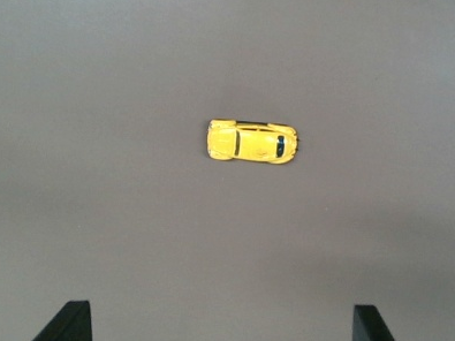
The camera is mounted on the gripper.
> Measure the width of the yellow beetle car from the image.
4.4 centimeters
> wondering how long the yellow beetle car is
10.5 centimeters
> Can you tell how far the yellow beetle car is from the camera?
51.3 centimeters
